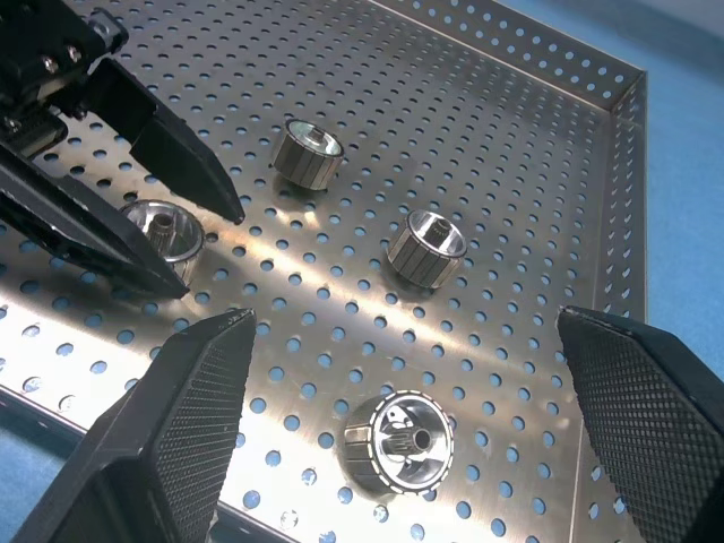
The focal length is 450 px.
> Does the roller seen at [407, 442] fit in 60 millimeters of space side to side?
yep
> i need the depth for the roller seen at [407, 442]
Maybe 16.1 centimeters.
